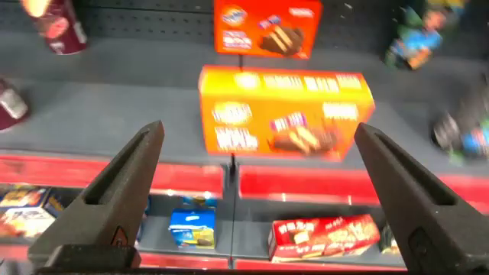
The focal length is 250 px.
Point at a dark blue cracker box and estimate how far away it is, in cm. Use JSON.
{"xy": [192, 222], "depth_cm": 56.4}
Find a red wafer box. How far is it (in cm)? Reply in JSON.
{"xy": [304, 239], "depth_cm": 56.9}
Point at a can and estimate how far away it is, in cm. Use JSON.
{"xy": [51, 12], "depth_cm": 40.0}
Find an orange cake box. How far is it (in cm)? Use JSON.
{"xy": [279, 111], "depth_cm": 27.5}
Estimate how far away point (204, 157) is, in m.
0.326
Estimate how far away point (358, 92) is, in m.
0.264
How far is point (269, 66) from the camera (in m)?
0.476
